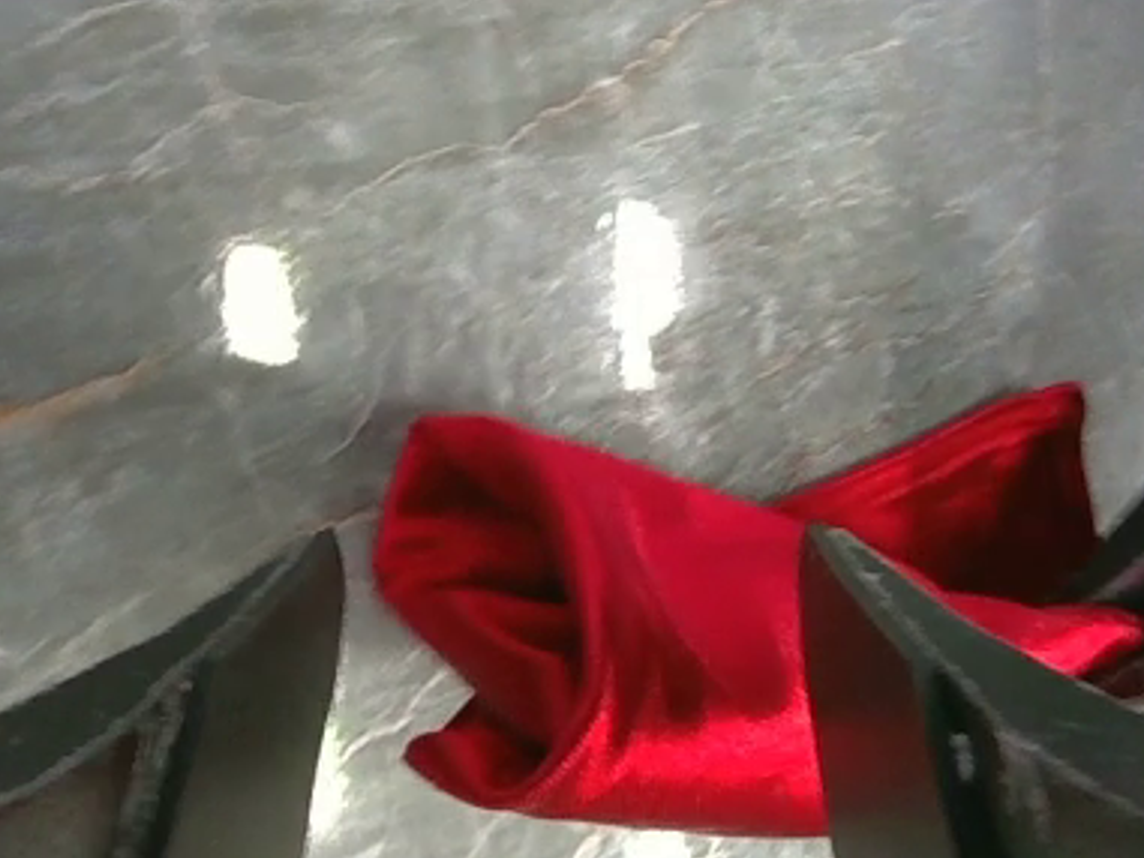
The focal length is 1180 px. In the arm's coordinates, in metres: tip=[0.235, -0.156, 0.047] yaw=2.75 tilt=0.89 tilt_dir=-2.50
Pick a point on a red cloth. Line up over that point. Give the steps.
Red cloth: at (608, 598)
Going straight down, the gripper lands at: (455, 514)
Error right in the picture: about 0.009 m
Error up in the picture: about -0.007 m
Picture right, in the arm's axes = (cos(yaw), sin(yaw)) = (cos(2.75), sin(2.75)) = (-0.924, 0.382)
Picture up, in the arm's axes = (-sin(yaw), cos(yaw)) = (-0.382, -0.924)
Move = error right * picture right + error up * picture up = 0.009 * (-0.924, 0.382) + (-0.007) * (-0.382, -0.924) = (-0.006, 0.010) m
New position = tip + move = (0.235, -0.156) + (-0.006, 0.010) = (0.229, -0.146) m
Distance to move = sqrt((-0.006)^2 + 0.010^2) = 0.012 m
Lined up before the move (within 0.02 m)? 0.012 < 0.02, so yes
